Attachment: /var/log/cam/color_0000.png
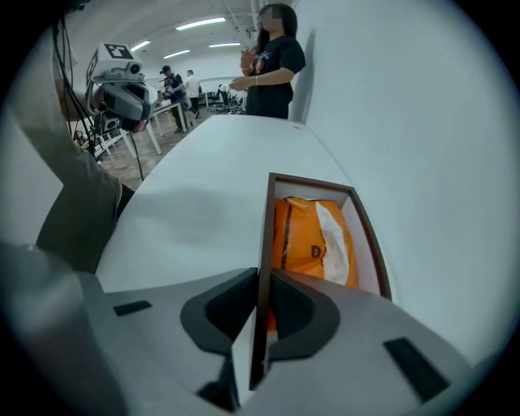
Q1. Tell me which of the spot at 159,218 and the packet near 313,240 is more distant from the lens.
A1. spot at 159,218

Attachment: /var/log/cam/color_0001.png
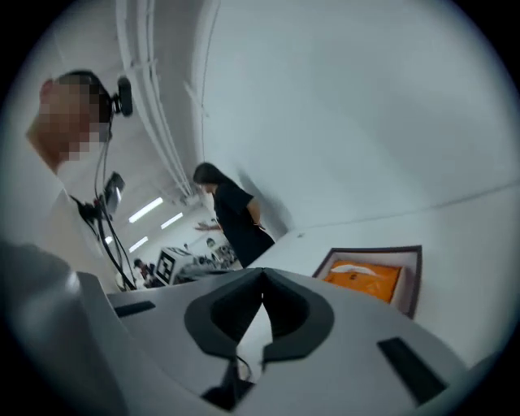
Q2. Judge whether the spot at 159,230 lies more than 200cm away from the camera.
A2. Yes.

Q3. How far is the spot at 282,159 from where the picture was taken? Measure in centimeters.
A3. 59.0

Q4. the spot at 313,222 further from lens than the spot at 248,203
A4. No.

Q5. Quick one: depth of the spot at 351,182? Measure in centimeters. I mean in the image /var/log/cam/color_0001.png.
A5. 39.0

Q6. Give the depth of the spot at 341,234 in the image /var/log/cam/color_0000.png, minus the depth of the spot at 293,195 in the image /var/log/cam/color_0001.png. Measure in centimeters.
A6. -54.1

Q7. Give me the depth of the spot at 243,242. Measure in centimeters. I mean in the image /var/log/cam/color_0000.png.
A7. 18.8

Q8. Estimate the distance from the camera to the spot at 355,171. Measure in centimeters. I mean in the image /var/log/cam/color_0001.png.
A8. 35.9

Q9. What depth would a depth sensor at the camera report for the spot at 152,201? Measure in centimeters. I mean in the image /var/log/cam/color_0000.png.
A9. 21.8

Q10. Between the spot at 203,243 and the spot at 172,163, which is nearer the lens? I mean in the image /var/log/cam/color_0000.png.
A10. spot at 203,243

